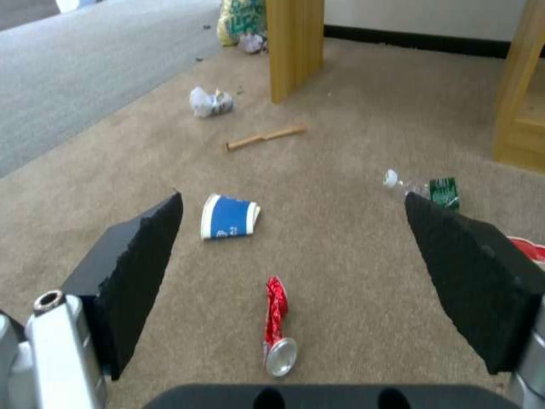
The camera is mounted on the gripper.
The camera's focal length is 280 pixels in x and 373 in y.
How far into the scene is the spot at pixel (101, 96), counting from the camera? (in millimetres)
1203 millimetres.
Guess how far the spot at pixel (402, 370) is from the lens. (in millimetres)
401 millimetres.
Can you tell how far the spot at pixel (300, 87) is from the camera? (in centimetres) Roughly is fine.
106 centimetres.
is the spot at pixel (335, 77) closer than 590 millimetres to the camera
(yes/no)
No.
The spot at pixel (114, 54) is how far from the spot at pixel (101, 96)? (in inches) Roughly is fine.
20 inches.
